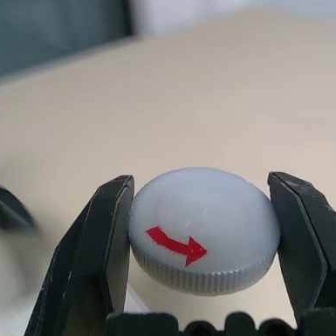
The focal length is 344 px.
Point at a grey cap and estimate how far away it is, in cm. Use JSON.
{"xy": [204, 229], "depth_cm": 11.0}
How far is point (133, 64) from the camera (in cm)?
81.6
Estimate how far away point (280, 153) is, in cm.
46.6
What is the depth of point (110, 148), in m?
0.512
